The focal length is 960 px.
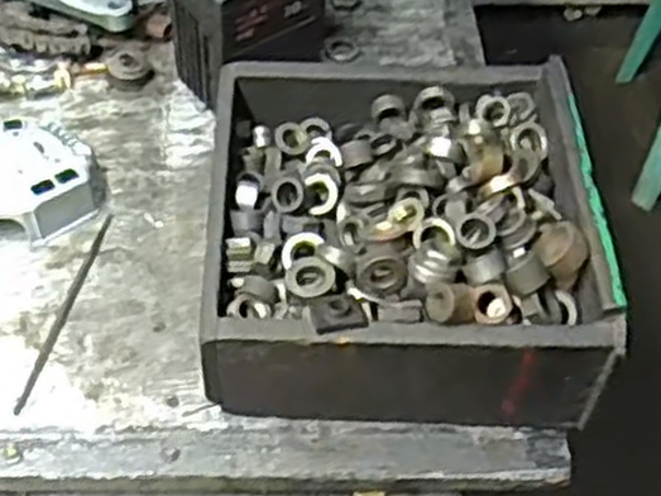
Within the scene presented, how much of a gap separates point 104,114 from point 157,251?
15.7cm

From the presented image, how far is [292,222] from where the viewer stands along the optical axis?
2.060 ft

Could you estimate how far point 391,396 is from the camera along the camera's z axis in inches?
23.67

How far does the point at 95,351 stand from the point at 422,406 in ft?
0.740

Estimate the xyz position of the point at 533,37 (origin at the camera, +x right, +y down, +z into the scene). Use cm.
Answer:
(50.6, -52.5, 244.6)

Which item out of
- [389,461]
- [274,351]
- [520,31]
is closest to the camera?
[274,351]

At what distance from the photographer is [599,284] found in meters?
0.573

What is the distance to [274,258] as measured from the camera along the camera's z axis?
612 mm

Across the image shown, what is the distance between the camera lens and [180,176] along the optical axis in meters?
0.764

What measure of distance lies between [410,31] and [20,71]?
35.9 centimetres

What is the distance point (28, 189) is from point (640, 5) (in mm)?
2118

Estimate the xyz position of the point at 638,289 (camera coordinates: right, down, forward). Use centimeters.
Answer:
(57.7, 7.8, 183.8)

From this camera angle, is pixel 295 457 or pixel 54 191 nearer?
pixel 295 457

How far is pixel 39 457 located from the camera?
1.968 ft

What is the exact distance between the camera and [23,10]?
0.811 m

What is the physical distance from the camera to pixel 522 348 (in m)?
0.568

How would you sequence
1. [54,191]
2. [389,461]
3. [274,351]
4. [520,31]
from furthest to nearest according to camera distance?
[520,31] > [54,191] > [389,461] > [274,351]

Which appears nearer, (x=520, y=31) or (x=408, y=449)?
(x=408, y=449)

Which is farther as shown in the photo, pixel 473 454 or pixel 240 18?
pixel 240 18

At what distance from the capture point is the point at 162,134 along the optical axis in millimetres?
791

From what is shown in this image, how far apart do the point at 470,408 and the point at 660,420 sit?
1152 millimetres

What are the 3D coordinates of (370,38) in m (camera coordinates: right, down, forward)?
(0.037, -0.196, 0.905)

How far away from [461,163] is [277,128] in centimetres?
15.3
